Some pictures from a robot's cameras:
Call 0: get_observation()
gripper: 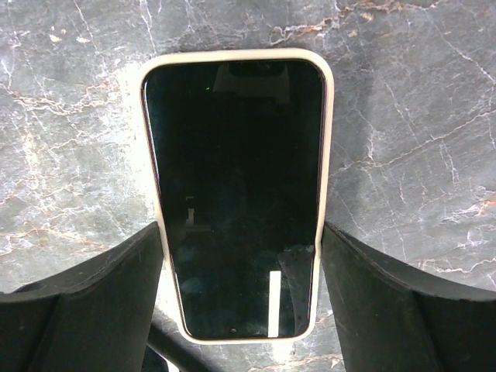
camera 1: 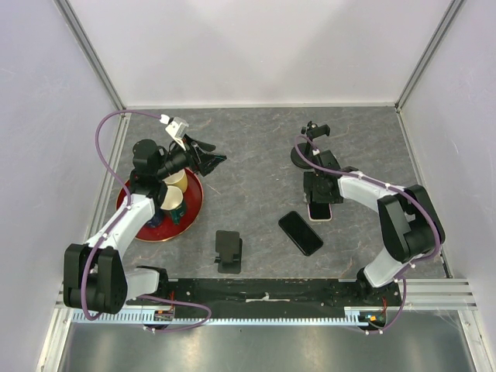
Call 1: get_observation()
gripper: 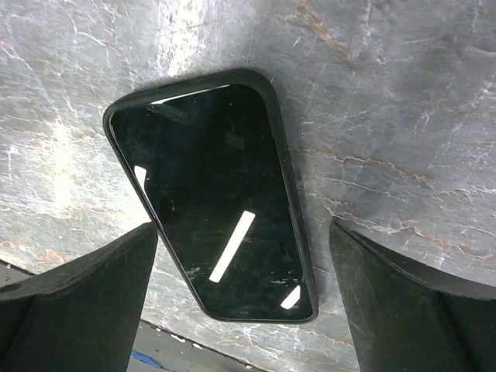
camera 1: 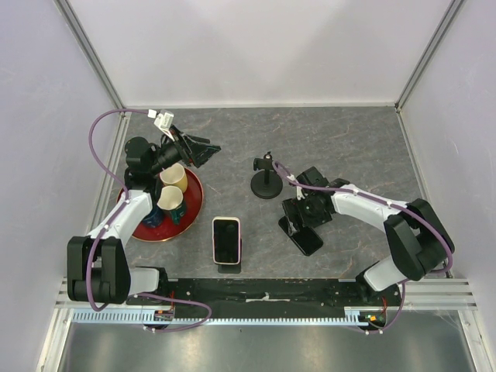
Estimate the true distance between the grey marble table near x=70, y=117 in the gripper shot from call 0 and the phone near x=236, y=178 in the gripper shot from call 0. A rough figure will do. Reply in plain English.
The phone near x=236, y=178 in the gripper shot from call 0 lies at a distance from the grey marble table near x=70, y=117 in the gripper shot from call 0 of about 8 centimeters.

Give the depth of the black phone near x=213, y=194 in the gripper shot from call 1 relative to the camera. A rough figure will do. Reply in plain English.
Relative to the camera, the black phone near x=213, y=194 in the gripper shot from call 1 sits at a depth of 14 centimeters.

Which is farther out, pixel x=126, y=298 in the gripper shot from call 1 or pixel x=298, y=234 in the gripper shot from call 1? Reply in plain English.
Checking pixel x=126, y=298 in the gripper shot from call 1 against pixel x=298, y=234 in the gripper shot from call 1, the farther from the camera turns out to be pixel x=298, y=234 in the gripper shot from call 1.

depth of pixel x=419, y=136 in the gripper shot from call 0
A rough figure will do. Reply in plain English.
Pixel x=419, y=136 in the gripper shot from call 0 is at a depth of 13 centimeters.

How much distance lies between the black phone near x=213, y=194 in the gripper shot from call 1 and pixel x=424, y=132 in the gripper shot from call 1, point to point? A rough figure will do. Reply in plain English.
The segment joining the black phone near x=213, y=194 in the gripper shot from call 1 and pixel x=424, y=132 in the gripper shot from call 1 has a length of 9 centimeters.

